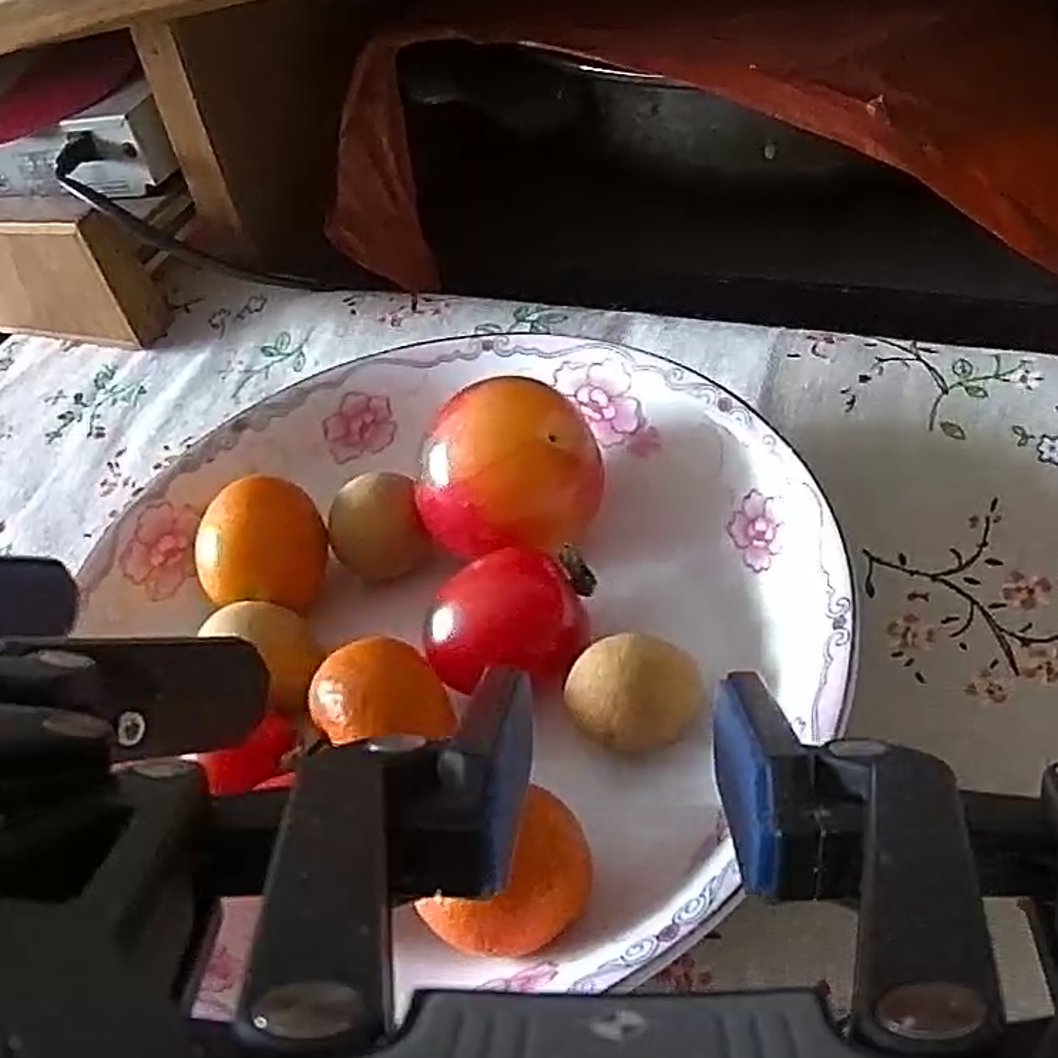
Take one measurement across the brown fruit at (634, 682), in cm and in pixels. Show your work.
True size ≈ 2.5 cm
Endpoints: (634, 632), (634, 756)
Apparent size = 756 − 632 = 124 px
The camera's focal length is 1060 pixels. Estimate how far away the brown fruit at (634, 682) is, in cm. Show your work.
Depth = focal length × true size / apparent size = 1060 × 2.5 / 124 = 21.4 cm
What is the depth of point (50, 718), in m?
0.105
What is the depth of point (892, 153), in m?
0.309
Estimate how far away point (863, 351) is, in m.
0.291
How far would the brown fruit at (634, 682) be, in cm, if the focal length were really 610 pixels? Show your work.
Depth = focal length × true size / apparent size = 610 × 2.5 / 124 = 12.3 cm
